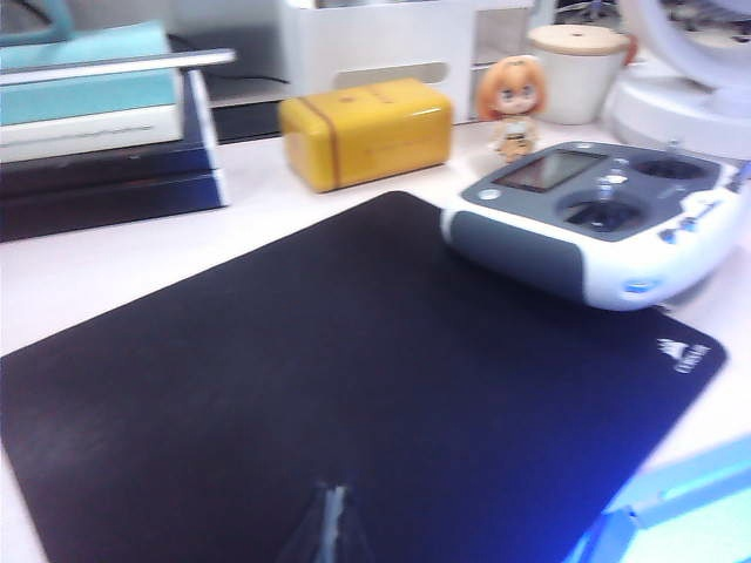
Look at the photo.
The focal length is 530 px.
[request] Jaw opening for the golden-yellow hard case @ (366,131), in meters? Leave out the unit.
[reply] 0.09
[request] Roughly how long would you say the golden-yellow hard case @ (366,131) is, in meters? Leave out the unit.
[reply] 0.15
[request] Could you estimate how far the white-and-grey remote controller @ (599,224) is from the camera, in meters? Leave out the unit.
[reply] 0.30
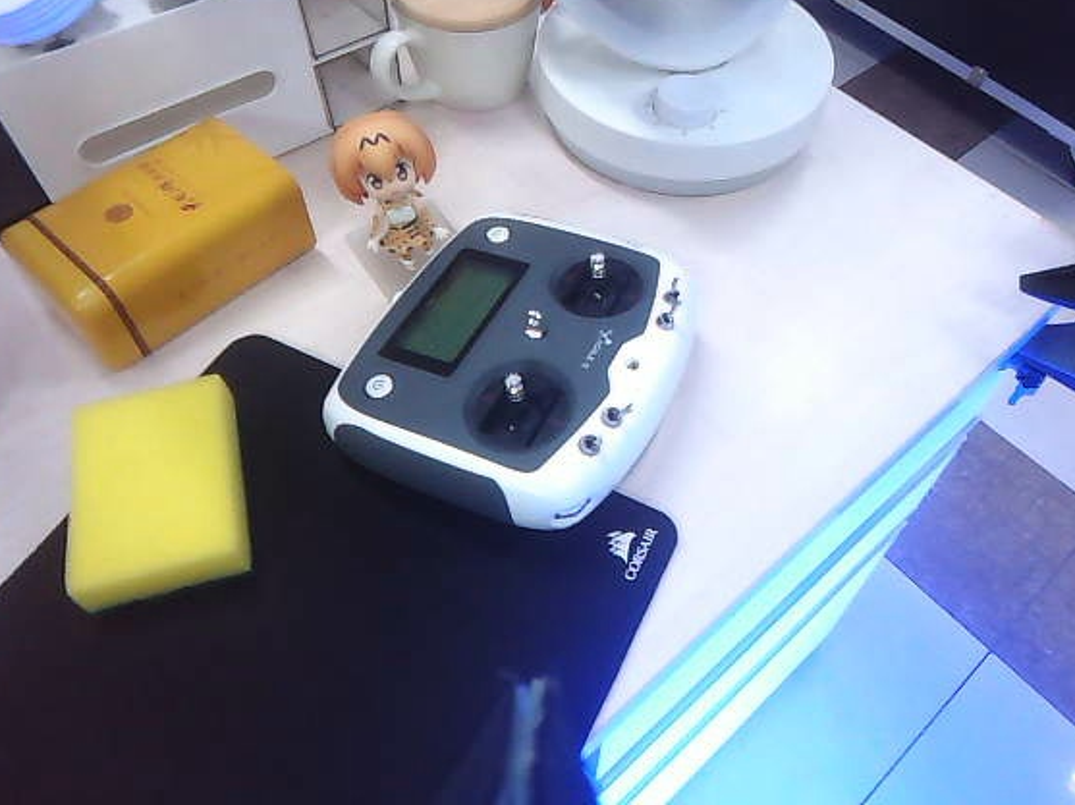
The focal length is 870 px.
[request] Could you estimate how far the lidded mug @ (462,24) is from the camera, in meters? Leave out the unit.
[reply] 0.57
